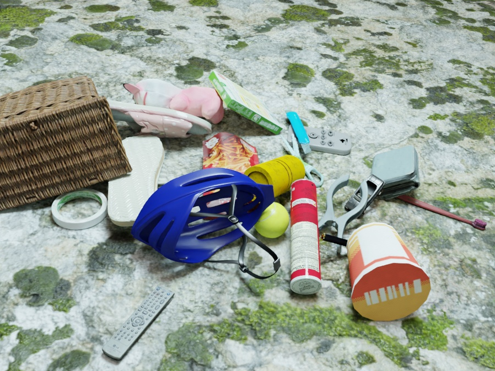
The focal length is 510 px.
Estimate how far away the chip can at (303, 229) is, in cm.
89.2
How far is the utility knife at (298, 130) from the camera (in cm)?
117.1
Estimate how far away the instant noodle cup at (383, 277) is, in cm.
83.7
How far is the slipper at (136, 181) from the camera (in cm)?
96.4
